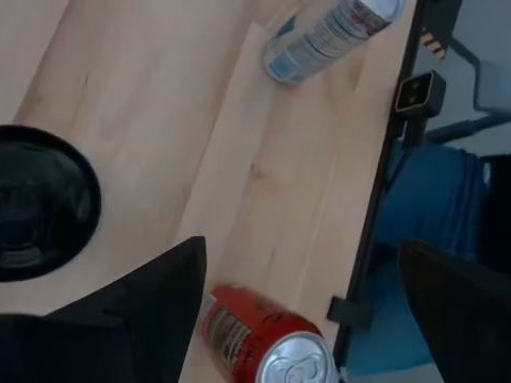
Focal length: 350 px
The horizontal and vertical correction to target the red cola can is 18 mm to the left and 96 mm down.
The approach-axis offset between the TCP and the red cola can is 65 mm.
